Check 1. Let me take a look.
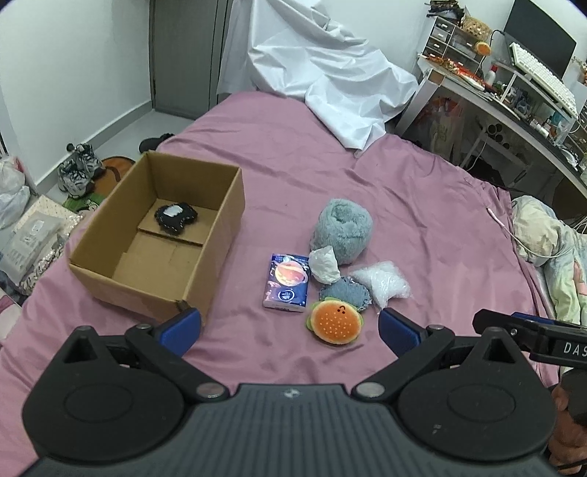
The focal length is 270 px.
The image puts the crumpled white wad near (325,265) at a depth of 321 mm.
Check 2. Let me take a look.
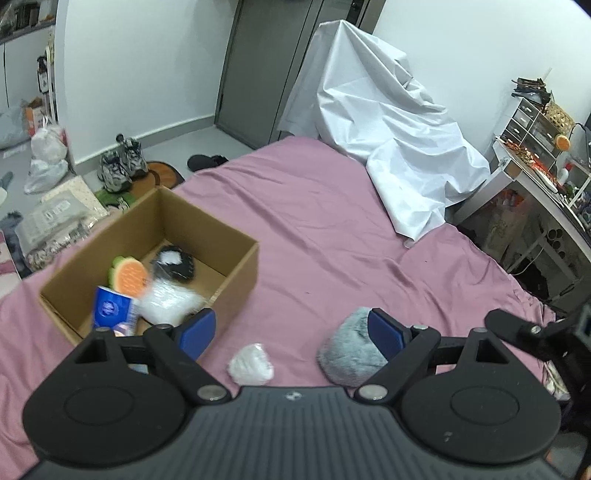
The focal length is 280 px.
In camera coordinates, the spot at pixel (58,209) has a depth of 737 mm.
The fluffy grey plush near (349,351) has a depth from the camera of 254 mm.
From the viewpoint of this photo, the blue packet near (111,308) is 229 mm away.
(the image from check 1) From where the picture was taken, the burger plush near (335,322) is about 282 mm away.
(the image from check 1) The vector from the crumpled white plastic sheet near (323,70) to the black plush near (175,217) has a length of 677 mm.
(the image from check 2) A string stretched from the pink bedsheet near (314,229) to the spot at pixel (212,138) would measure 1236 mm.
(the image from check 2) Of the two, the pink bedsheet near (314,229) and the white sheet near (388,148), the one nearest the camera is the pink bedsheet.
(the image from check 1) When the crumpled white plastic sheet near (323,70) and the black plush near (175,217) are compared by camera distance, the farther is the crumpled white plastic sheet.
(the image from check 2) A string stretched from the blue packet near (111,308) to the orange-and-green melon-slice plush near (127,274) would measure 49 mm.
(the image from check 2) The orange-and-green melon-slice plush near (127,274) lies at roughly 267 mm from the camera.
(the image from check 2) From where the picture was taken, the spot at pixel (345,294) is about 368 mm away.
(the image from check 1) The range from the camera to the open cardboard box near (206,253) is 256 mm.
